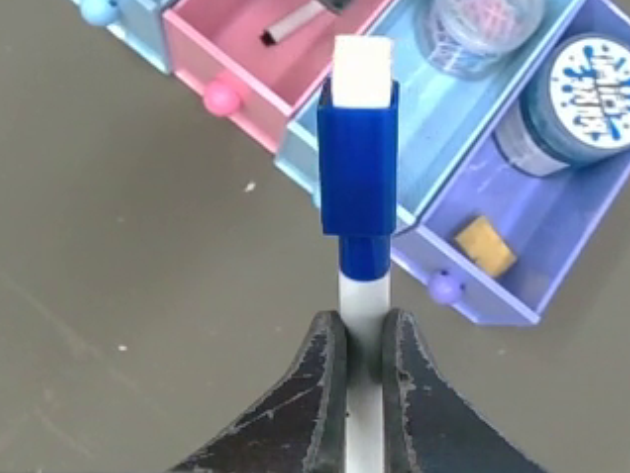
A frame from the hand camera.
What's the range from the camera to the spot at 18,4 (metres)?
0.43 metres
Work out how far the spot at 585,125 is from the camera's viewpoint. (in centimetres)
38 centimetres
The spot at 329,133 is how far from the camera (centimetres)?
12 centimetres
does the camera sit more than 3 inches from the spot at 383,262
yes
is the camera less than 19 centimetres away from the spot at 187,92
no
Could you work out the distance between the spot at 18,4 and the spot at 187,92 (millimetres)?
99 millimetres
